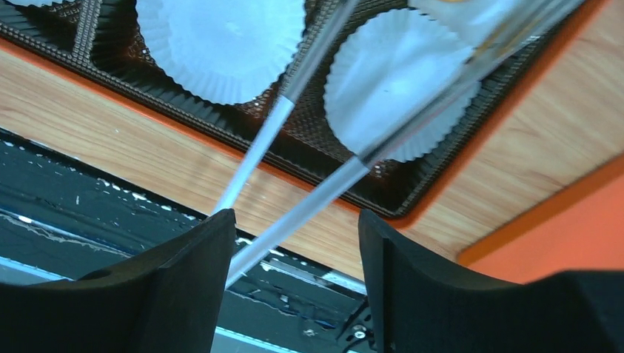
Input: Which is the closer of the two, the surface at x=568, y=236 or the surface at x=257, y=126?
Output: the surface at x=257, y=126
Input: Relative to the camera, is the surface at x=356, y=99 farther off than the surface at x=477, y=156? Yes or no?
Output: no
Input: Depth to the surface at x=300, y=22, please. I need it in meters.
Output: roughly 0.186 metres
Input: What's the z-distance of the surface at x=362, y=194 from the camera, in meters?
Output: roughly 0.234 metres
